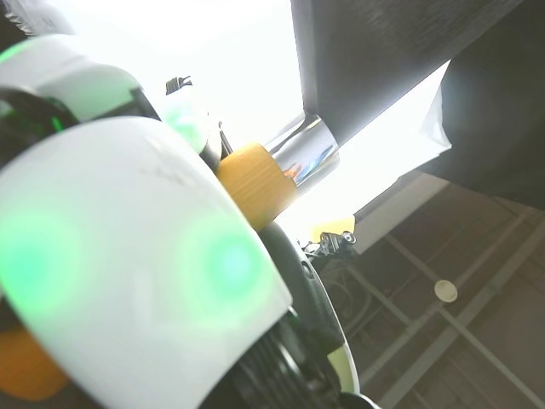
How far is the point at 415,325 from where the picture was taken? 2.18 m
What's the distance from my viewpoint to the point at 515,99? 0.72 m
is the point at 398,204 behind the point at 481,146 depth-wise
Write 1 for yes and 0 for no. 1
1 m: is the point at 515,348 farther than that from the camera? Write 1 for yes and 0 for no. 1
Tell me the distance from the viewpoint to the point at 499,123. 0.78 m
